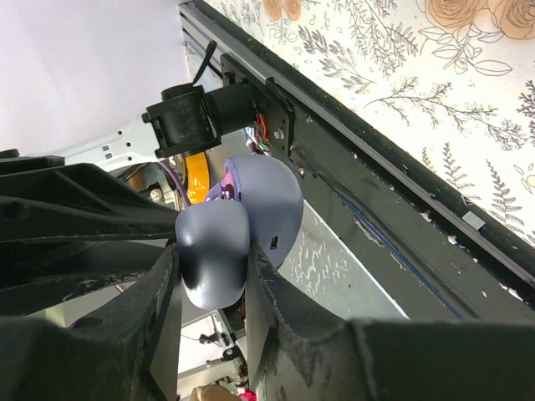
Q: So how far away from us is the earbud at [211, 221] in this picture? [inches] Digits only.
A: 4.7
Q: how wide would u say the earbud at [211, 221] is
[inches] Digits only.
A: 0.9
